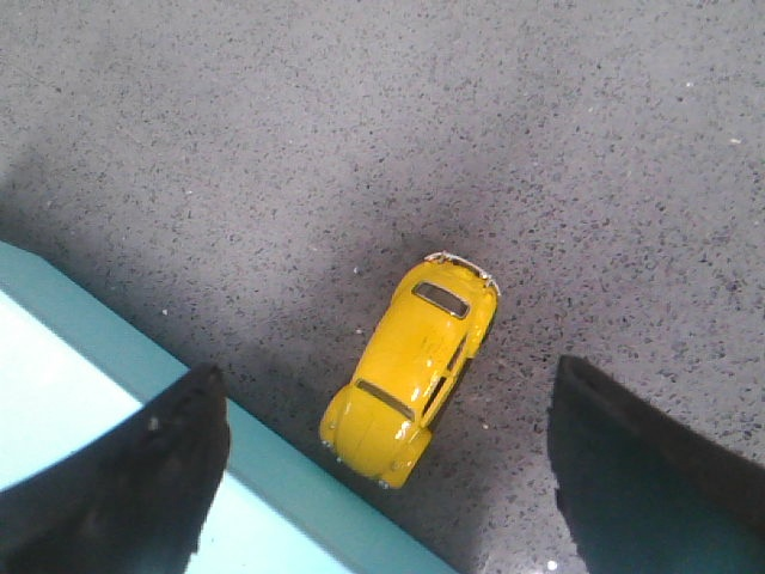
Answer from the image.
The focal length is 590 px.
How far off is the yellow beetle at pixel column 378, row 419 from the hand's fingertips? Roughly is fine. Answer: about 6 inches
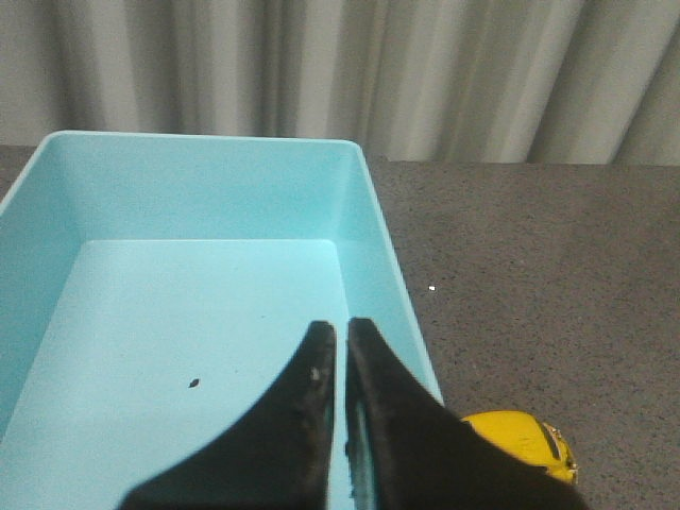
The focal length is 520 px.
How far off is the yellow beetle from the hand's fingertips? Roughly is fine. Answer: about 9 inches
